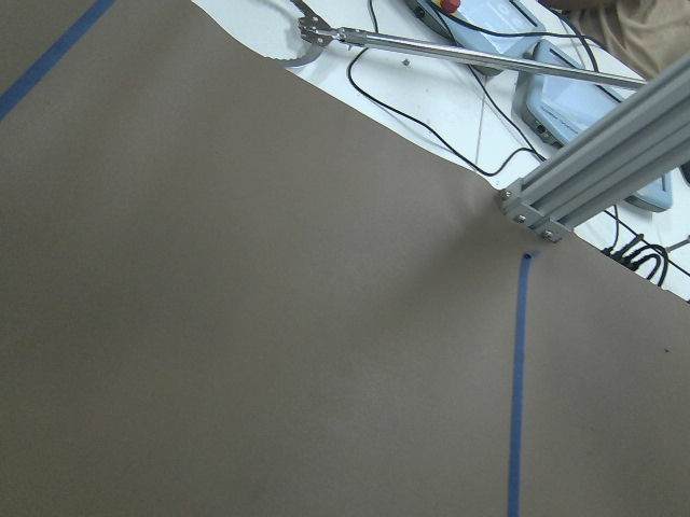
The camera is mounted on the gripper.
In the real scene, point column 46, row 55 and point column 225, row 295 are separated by 19.8 cm, point to point.
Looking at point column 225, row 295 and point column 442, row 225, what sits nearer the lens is point column 225, row 295.
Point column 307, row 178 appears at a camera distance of 38.1 cm.
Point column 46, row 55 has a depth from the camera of 32.6 cm.
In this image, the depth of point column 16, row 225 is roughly 27.2 cm.
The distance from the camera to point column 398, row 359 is 34.6 cm.
